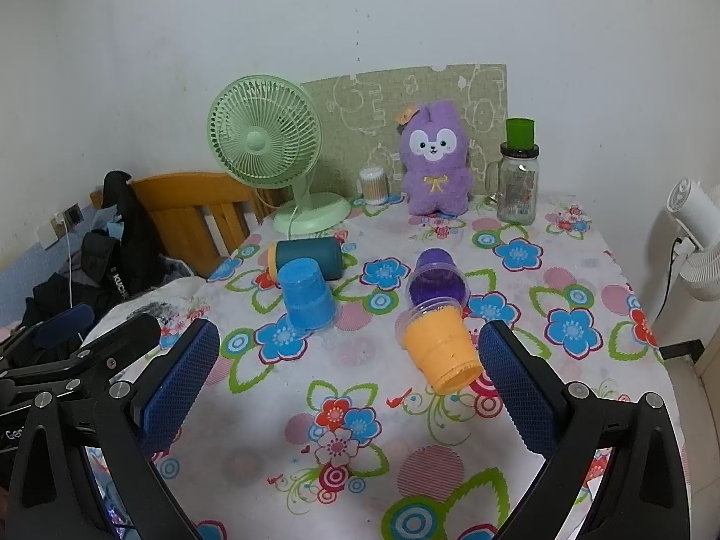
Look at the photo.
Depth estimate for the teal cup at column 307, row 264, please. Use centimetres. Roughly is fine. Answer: 39 centimetres
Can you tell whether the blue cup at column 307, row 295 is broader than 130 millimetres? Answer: no
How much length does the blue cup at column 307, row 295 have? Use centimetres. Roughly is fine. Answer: 9 centimetres
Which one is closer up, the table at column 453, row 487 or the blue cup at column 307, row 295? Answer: the table
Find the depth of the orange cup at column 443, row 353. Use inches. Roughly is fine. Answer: 10 inches
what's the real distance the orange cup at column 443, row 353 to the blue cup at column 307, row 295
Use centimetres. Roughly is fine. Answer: 18 centimetres
